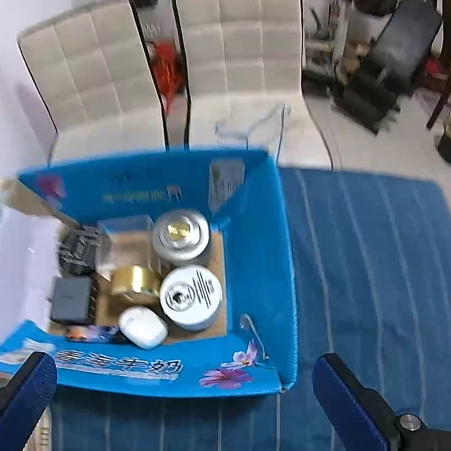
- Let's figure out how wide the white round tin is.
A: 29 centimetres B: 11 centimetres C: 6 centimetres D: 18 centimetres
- C
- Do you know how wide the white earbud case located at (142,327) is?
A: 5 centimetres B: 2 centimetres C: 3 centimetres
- A
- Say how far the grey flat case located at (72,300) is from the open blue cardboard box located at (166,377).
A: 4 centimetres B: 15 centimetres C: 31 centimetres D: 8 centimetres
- B
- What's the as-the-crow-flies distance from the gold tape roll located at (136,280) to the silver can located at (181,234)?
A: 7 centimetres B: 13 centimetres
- A
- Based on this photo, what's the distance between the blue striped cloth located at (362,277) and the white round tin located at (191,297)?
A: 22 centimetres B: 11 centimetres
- A
